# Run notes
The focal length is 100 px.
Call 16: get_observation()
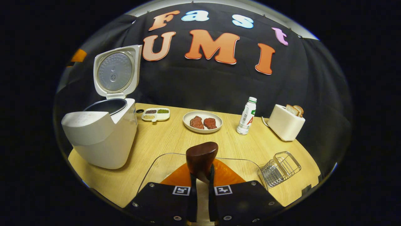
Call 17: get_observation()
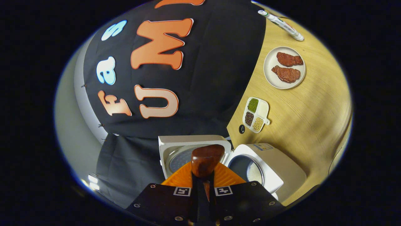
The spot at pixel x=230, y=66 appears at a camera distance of 0.518 metres.
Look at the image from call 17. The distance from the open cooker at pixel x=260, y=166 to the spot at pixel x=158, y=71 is 0.668 metres.
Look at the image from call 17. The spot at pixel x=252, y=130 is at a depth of 0.473 metres.
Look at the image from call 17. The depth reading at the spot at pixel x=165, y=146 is 0.233 metres.
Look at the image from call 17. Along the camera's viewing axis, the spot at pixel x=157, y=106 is 0.710 metres out.
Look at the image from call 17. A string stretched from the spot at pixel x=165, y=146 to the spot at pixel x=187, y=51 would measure 0.514 metres.
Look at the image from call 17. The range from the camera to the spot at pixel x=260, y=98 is 0.436 metres.
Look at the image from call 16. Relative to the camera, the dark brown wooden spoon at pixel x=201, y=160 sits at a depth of 0.084 metres.
